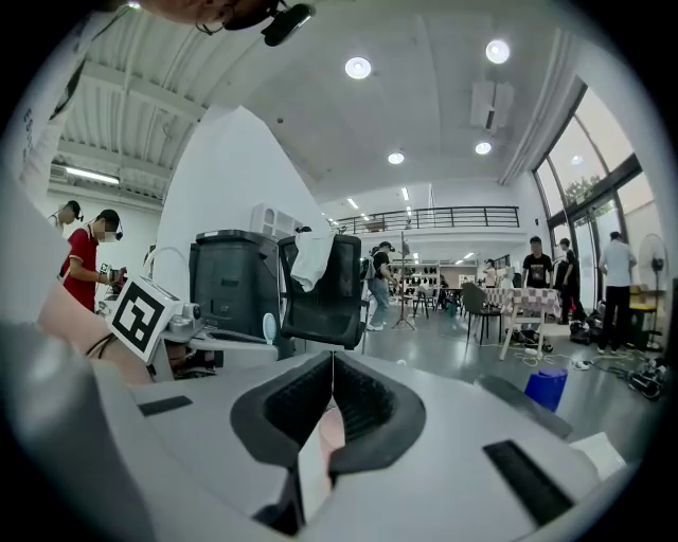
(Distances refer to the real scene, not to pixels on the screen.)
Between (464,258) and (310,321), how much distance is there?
5965mm

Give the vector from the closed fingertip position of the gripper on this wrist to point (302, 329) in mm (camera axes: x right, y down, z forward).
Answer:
(-197, 281, 778)

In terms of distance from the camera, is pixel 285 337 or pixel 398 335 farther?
pixel 398 335

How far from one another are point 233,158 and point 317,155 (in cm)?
385.5

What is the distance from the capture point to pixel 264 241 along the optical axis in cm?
96.5

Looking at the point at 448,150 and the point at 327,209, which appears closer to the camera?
the point at 448,150

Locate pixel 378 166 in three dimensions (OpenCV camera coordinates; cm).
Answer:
(140.1, -361.2, 481.5)

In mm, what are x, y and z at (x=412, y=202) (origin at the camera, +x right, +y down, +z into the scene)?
(2828, -2626, 5455)

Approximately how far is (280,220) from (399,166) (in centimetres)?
469.5

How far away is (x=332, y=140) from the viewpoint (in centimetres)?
402.5

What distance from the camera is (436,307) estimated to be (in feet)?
13.09

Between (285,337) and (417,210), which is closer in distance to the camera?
(285,337)

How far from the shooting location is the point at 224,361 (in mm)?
138

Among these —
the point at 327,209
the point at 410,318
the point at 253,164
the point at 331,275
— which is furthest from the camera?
the point at 327,209

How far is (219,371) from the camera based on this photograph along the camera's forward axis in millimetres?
132

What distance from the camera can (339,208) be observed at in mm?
6330

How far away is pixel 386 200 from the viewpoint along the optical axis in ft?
18.69

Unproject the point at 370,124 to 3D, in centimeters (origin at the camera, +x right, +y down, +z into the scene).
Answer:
(88.7, -404.2, 340.8)

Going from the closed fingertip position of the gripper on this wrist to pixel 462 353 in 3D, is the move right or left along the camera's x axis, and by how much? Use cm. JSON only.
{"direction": "right", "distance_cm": 135.9}

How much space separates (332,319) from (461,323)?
3041 mm

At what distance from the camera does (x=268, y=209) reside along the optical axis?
7.038ft

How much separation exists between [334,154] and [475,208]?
4.84 m

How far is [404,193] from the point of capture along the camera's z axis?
5.26m

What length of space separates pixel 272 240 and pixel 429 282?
4.82 meters

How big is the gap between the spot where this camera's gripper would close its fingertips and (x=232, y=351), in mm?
120

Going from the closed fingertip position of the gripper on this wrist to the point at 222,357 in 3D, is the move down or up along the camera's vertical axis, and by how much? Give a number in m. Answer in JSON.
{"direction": "down", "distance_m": 0.039}

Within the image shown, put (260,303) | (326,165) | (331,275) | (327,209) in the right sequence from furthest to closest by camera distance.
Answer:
(327,209)
(326,165)
(260,303)
(331,275)
